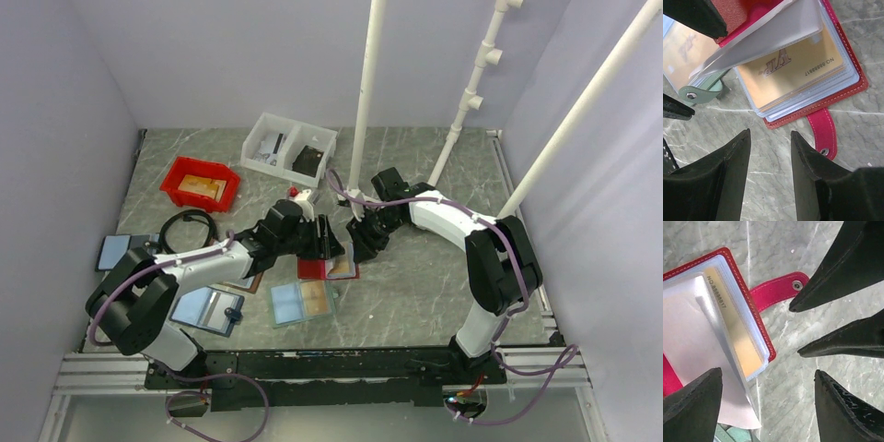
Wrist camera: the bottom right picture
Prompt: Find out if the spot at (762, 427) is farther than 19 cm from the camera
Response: Yep

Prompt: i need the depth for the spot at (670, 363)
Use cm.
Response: 19.1 cm

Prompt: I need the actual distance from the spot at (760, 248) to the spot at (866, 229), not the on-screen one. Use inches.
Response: 5.1 in

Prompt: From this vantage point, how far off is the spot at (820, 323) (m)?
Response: 0.296 m

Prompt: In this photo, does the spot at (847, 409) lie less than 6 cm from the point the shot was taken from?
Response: Nope

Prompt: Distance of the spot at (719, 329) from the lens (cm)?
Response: 15.9 cm

